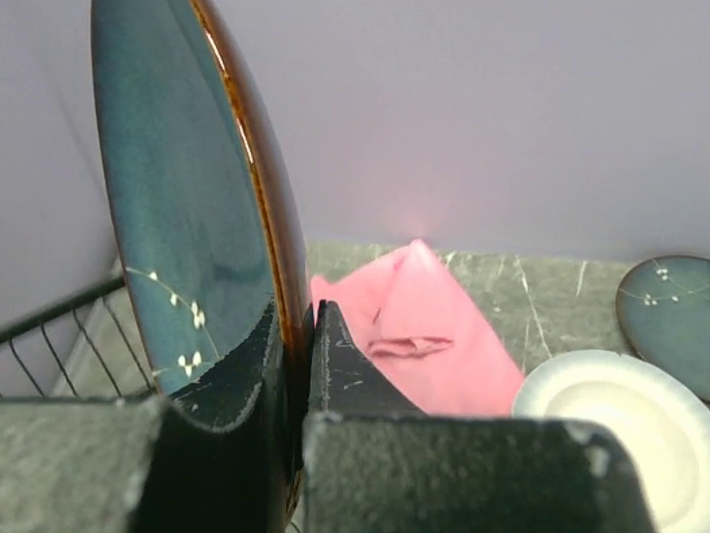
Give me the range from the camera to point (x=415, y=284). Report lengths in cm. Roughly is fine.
Close to 68 cm.
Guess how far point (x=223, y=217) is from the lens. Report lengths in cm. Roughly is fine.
20 cm.
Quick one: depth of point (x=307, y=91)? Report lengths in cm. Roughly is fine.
Close to 58 cm.
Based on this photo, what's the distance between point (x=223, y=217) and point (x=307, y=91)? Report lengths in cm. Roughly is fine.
Around 43 cm, point to point.
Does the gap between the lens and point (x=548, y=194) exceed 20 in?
Yes
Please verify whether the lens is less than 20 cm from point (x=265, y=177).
Yes
